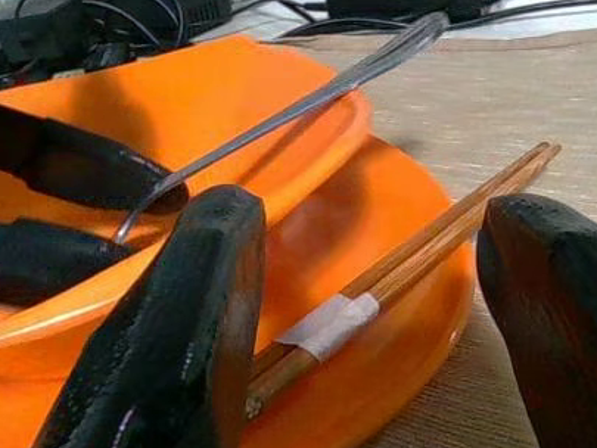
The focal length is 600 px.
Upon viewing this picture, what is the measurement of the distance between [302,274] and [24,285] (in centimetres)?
8.1

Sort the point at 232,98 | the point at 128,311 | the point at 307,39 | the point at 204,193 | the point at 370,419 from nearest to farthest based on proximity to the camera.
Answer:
the point at 128,311 → the point at 204,193 → the point at 370,419 → the point at 232,98 → the point at 307,39

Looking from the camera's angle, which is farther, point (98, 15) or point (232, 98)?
point (98, 15)

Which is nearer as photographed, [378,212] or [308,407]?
[308,407]

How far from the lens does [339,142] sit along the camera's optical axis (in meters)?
0.151

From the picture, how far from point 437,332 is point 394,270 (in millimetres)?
23

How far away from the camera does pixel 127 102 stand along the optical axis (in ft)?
0.837

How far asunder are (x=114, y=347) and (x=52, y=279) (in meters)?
0.125

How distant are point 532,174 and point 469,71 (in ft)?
0.481

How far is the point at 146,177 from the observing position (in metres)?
0.221

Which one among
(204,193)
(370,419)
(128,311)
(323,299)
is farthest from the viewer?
(323,299)

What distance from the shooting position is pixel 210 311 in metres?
0.067

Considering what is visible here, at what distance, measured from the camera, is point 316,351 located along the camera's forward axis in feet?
0.503

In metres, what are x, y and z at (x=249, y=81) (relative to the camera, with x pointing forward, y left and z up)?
(0.241, 0.020, 0.059)

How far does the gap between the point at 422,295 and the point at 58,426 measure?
0.121 metres

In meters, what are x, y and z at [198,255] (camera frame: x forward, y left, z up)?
(0.076, 0.013, -0.004)

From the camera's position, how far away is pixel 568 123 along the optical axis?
0.264 m

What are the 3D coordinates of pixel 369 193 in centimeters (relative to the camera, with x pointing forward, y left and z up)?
(20.8, -2.5, 1.1)

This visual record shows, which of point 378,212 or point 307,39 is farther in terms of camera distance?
point 307,39

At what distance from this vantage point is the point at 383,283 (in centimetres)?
16.9

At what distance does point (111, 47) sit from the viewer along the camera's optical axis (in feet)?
1.519

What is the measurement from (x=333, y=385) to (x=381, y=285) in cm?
3.3

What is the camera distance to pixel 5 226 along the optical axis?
0.179 m
